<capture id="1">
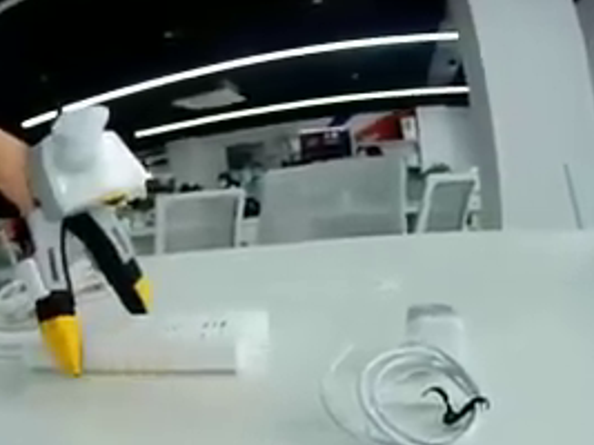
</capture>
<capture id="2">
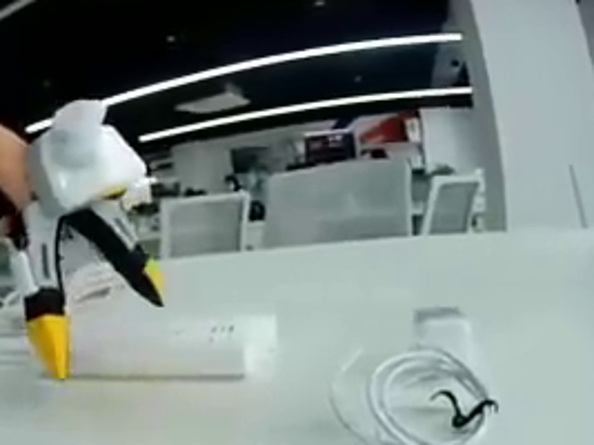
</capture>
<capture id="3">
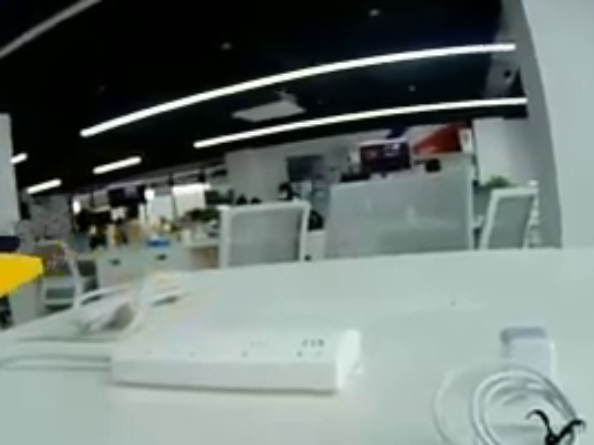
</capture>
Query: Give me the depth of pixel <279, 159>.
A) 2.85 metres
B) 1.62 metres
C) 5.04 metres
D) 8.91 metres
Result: C) 5.04 metres
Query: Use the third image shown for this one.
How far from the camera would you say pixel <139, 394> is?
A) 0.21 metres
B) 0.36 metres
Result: B) 0.36 metres
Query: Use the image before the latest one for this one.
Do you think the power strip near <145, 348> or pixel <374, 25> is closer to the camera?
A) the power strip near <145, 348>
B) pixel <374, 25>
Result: A) the power strip near <145, 348>
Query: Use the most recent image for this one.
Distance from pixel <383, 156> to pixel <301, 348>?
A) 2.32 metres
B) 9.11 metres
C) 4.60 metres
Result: C) 4.60 metres
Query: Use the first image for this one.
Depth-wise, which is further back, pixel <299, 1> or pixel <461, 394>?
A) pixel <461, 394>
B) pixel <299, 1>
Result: B) pixel <299, 1>
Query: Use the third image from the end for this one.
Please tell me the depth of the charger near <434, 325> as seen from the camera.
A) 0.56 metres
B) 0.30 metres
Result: B) 0.30 metres
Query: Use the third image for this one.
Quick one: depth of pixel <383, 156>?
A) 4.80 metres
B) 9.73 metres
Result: A) 4.80 metres
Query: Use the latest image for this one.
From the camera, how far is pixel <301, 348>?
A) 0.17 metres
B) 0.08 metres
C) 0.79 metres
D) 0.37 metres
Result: D) 0.37 metres
